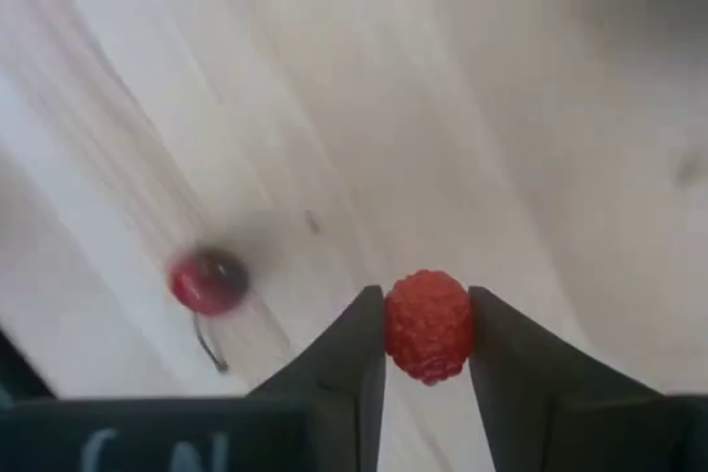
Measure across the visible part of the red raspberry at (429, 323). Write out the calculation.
True size ≈ 2.6 cm
Endpoints: (429, 270), (429, 384)
Size in the image = 384 − 270 = 114 px
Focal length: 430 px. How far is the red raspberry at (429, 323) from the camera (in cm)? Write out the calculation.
Distance = focal length × true size / size in the image = 430 × 2.6 / 114 = 9.8 cm
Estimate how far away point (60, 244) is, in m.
0.15
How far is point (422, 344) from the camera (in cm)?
8.9
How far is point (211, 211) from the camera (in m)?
0.14
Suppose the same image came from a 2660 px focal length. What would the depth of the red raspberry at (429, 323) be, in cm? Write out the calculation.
Distance = focal length × true size / size in the image = 2660 × 2.6 / 114 = 60.7 cm
